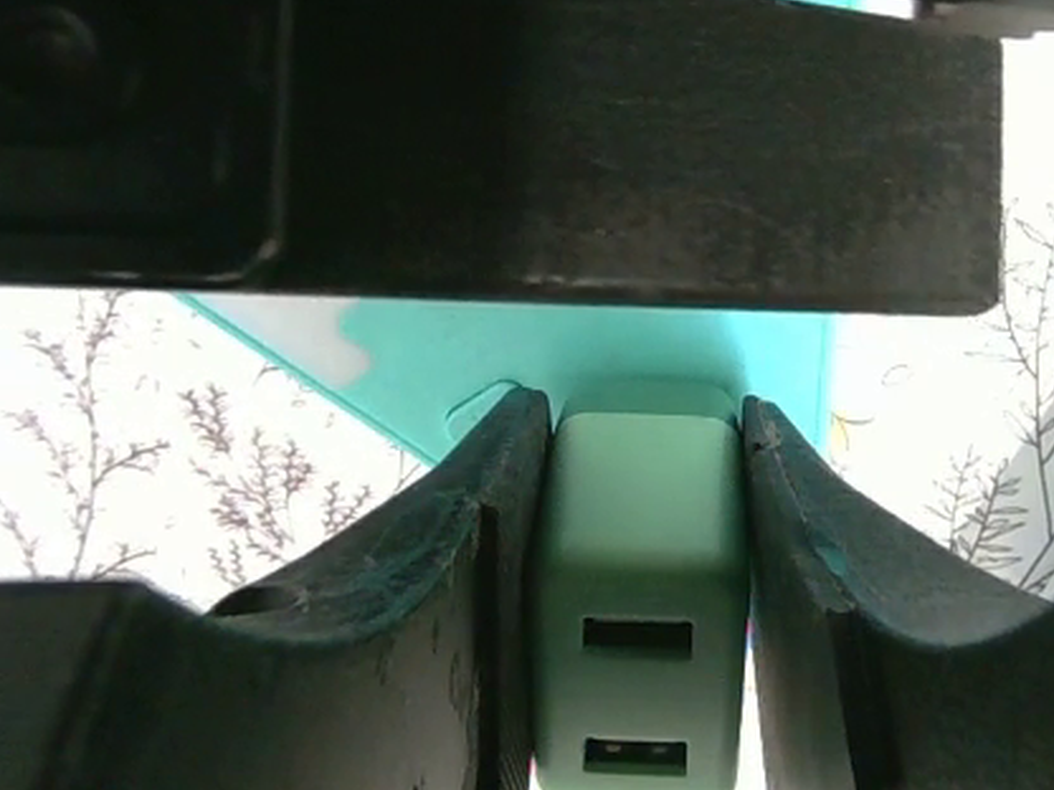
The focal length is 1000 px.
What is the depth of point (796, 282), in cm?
7.1
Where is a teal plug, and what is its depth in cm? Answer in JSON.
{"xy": [639, 565], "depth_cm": 11.2}
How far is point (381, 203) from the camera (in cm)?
6.1
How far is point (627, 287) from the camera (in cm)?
6.7
